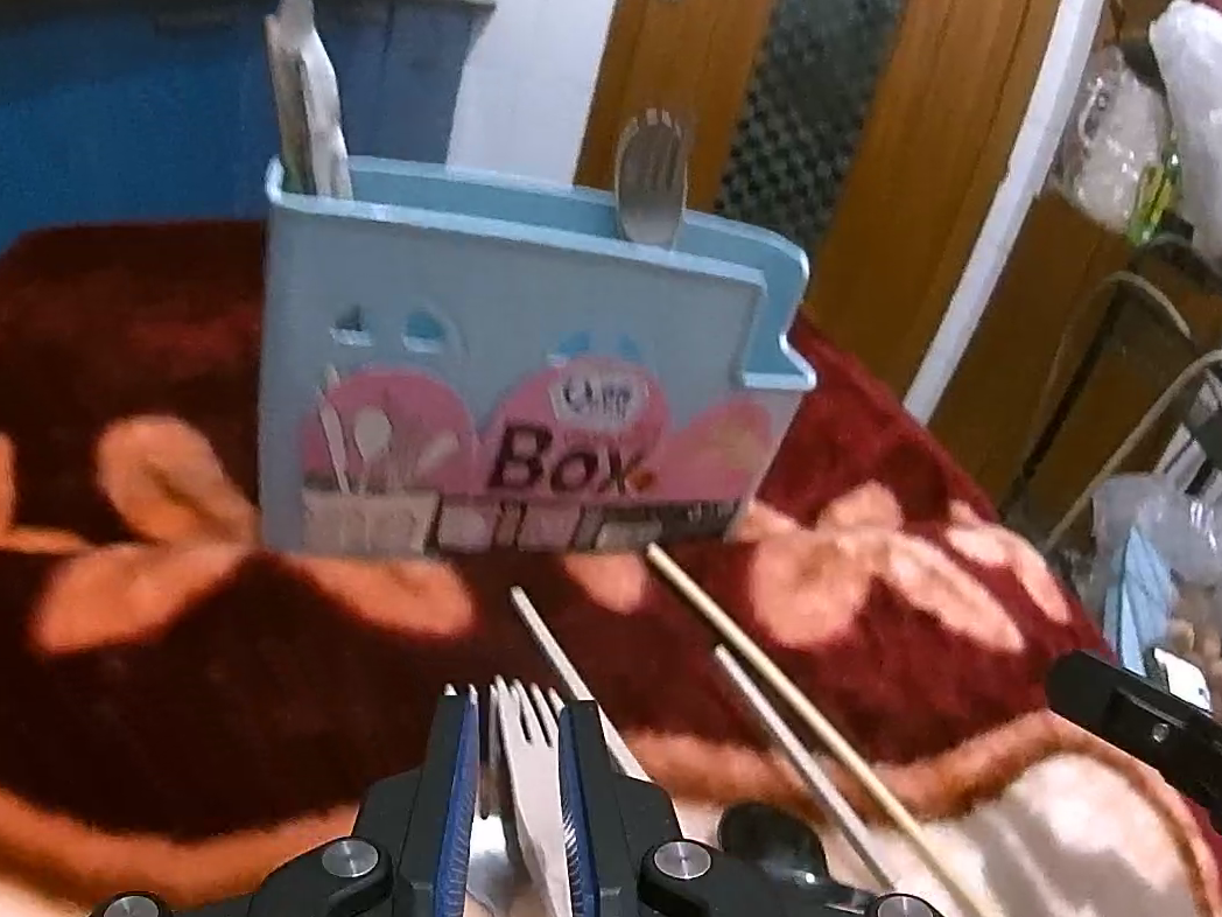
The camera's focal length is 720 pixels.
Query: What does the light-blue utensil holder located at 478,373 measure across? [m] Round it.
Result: I'd say 0.13m.
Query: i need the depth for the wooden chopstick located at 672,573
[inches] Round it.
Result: Maybe 10in.
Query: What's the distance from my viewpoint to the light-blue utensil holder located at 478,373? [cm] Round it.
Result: The camera is 20cm from the light-blue utensil holder located at 478,373.
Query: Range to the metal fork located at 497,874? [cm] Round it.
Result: It's roughly 16cm from the lens.
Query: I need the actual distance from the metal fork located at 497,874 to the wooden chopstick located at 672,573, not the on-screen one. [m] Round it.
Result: About 0.12m apart.
